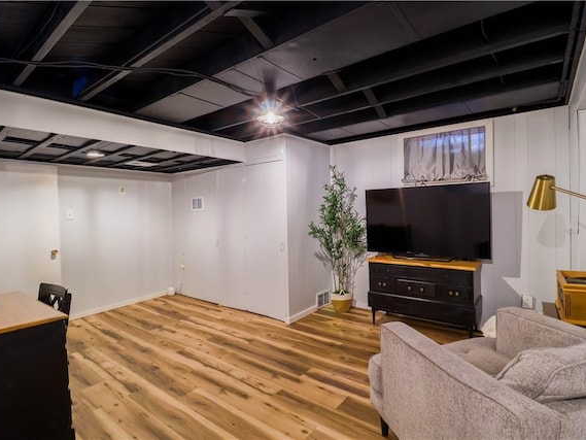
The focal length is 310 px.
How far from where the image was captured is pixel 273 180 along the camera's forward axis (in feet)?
12.9

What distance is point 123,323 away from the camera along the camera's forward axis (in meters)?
4.11

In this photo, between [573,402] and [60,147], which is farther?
[60,147]

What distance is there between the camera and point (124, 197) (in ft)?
16.2

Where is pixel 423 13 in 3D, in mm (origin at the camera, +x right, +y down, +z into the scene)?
(652, -1024, 1508)

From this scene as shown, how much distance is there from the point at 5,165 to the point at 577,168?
609 cm

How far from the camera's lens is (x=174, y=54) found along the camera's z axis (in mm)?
2018

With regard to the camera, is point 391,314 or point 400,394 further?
point 391,314

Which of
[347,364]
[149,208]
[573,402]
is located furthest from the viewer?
[149,208]

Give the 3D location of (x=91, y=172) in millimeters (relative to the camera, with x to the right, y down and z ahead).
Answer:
(-2963, -696, 4569)

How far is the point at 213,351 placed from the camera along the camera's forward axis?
313cm

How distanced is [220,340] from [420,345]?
2534mm

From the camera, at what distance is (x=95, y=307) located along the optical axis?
4.56 m

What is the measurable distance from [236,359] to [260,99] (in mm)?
2393

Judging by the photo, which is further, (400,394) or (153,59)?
(153,59)

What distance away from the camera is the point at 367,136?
13.2ft

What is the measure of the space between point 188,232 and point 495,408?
4.91 metres

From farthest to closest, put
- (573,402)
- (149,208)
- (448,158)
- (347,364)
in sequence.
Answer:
(149,208) → (448,158) → (347,364) → (573,402)

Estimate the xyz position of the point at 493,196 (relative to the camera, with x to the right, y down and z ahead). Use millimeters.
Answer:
(2150, -253, 3225)

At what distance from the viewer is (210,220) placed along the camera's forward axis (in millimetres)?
4835

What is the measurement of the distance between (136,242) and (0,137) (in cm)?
264

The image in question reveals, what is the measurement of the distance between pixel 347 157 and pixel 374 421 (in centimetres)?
321

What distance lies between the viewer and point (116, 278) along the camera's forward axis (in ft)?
15.8
